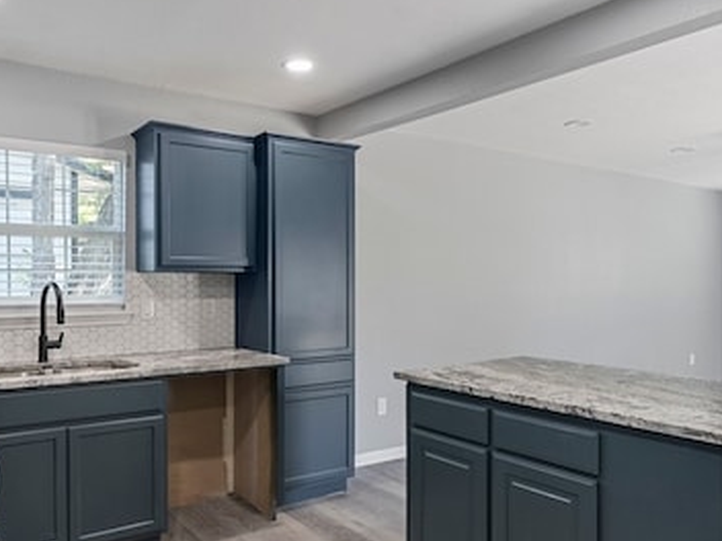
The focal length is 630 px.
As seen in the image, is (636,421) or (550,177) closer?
(636,421)

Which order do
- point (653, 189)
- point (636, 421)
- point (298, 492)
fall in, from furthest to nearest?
point (653, 189)
point (298, 492)
point (636, 421)

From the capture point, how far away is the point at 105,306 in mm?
3519

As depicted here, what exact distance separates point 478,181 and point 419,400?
124 inches

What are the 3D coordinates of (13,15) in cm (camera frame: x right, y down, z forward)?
(-154, -113, 271)

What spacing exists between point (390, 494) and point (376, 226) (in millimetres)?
1942

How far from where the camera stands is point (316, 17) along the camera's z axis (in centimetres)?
287

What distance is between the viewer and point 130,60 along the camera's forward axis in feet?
10.8

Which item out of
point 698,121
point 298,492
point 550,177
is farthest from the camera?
point 550,177

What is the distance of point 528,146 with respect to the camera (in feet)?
18.4

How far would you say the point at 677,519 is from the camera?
1902 mm

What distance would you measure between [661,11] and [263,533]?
3.04 m

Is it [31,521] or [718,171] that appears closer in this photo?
[31,521]

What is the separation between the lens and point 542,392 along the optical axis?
2327 mm

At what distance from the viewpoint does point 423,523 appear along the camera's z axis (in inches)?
107

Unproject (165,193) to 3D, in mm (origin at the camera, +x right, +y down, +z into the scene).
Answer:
(-1101, -426, 3440)

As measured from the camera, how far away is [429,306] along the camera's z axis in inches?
201

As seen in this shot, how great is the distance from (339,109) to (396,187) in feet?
2.84

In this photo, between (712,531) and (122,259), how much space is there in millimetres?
3092

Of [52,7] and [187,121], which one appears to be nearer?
[52,7]

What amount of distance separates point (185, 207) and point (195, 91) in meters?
0.83

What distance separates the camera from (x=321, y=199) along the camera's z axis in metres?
3.98

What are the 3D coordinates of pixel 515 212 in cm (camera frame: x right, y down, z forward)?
(136, -51, 580)
